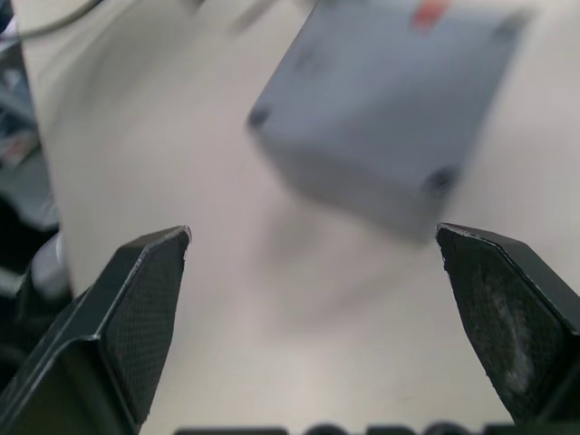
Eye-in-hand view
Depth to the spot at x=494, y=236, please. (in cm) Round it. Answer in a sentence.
The spot at x=494, y=236 has a depth from the camera of 8 centimeters.

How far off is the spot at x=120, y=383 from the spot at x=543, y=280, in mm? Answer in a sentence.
distance from the spot at x=543, y=280 to the spot at x=120, y=383 is roughly 79 millimeters

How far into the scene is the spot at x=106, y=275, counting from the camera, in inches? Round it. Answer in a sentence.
The spot at x=106, y=275 sits 3 inches from the camera.

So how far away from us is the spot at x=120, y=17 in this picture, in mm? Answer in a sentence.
The estimated depth of the spot at x=120, y=17 from the camera is 290 millimeters.

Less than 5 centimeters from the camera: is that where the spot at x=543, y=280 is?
nope

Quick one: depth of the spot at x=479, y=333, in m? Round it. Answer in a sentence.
The spot at x=479, y=333 is at a depth of 0.08 meters.

